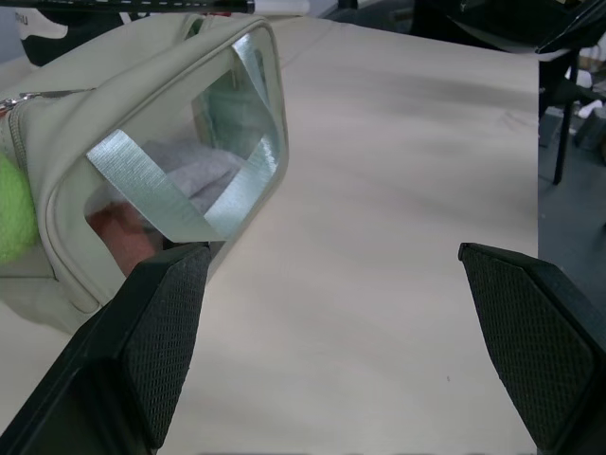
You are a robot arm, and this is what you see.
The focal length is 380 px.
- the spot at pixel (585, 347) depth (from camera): 5.9 cm.
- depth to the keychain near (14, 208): 16.6 cm.
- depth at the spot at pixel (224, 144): 31.0 cm.
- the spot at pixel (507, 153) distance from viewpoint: 44.1 cm.
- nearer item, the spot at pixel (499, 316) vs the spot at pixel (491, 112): The spot at pixel (499, 316).
